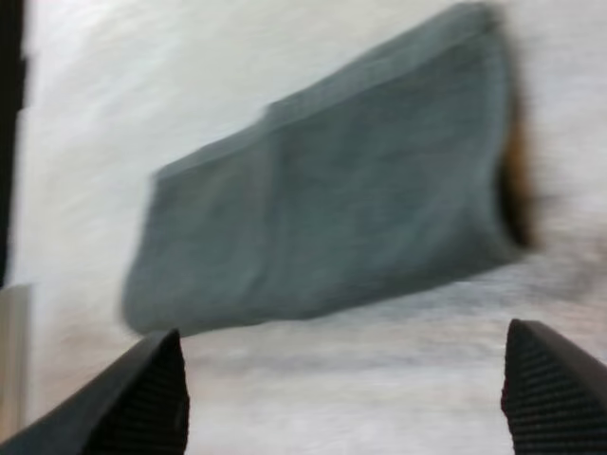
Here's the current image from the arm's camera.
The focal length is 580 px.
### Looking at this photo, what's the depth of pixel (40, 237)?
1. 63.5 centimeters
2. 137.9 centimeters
1. 63.5 centimeters

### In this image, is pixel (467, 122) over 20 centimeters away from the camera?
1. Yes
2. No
1. Yes

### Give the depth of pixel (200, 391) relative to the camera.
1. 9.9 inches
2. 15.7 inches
2. 15.7 inches

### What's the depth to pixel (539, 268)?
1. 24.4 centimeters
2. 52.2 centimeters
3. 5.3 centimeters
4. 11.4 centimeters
1. 24.4 centimeters

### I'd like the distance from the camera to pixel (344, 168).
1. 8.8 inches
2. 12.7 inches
2. 12.7 inches

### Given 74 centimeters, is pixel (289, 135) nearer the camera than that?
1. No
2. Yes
2. Yes

